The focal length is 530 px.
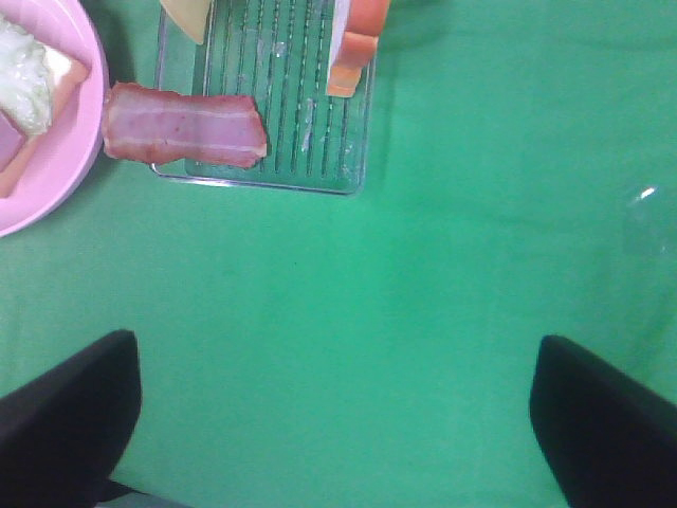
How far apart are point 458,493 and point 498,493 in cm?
2.6

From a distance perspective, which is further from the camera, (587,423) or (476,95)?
(476,95)

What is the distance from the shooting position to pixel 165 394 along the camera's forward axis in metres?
0.36

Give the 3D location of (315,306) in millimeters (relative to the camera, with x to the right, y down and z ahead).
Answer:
(-15, 48, 354)

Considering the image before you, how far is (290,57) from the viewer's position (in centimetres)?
36.1

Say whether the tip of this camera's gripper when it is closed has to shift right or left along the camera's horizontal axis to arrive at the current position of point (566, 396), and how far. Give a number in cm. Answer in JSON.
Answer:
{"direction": "right", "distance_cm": 4.5}

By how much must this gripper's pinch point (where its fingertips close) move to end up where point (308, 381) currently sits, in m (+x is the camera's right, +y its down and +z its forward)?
(-0.021, 0.067, 0.235)

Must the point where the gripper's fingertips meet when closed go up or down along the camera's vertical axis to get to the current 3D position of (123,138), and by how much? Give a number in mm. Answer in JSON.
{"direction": "up", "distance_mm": 83}

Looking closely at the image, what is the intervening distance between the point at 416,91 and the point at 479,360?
18.2 centimetres

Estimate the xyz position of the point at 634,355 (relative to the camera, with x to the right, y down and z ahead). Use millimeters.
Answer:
(193, 78, 349)

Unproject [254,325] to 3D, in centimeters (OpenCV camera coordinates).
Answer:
(-5.7, 6.1, 35.6)

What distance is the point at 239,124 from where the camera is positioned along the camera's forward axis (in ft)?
1.12

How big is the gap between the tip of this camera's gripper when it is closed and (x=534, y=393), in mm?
44

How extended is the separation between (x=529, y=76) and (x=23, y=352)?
38.3cm

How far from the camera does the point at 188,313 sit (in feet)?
1.17

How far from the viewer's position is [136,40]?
36.5cm

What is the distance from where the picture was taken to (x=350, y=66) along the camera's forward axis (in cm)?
30.4

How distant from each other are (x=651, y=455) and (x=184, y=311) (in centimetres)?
31.5

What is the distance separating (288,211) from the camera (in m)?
0.35

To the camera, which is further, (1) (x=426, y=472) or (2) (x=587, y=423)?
(1) (x=426, y=472)

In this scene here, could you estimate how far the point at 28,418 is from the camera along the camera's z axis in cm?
8.0

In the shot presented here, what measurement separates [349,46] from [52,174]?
0.22 metres

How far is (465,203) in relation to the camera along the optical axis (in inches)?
13.76

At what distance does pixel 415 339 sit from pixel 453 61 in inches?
7.26
